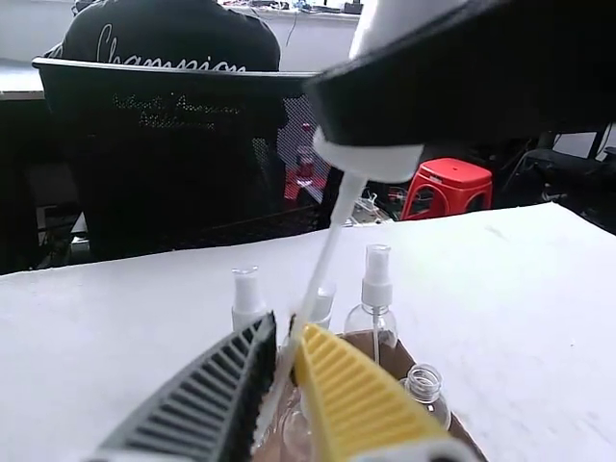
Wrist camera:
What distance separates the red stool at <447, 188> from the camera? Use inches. 67.2 inches
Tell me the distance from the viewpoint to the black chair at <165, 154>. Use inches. 25.0 inches
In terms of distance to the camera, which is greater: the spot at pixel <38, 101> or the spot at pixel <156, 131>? the spot at pixel <38, 101>
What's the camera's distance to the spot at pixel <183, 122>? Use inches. 23.9 inches
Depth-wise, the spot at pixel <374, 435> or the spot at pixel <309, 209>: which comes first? the spot at pixel <374, 435>
